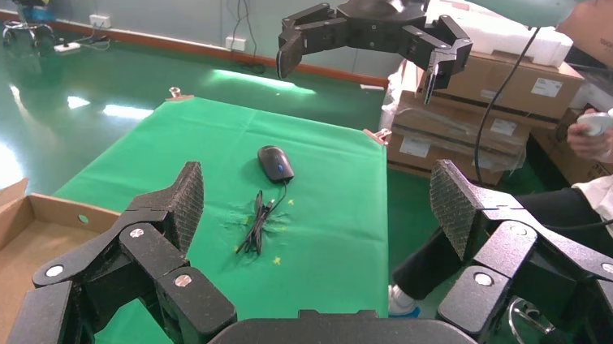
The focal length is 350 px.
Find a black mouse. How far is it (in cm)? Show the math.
Pixel: (274, 159)
Edge pixels: (263, 170), (287, 158)
Span in pixels = √((287 - 263)² + (170 - 158)²) = 27 px
Physical span ≈ 5.6 cm
Distance = focal length · physical span / span in pixels = 350 · 5.6 / 27 = 72.6 cm
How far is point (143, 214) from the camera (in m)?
0.115
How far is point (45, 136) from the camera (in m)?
1.939
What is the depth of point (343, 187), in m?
0.716
